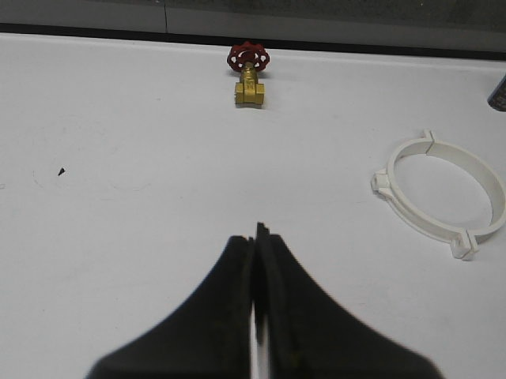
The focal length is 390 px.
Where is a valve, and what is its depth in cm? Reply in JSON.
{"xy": [248, 58], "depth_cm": 48.1}
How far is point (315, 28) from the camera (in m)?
0.54
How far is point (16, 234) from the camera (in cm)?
33.7
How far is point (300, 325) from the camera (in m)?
0.07
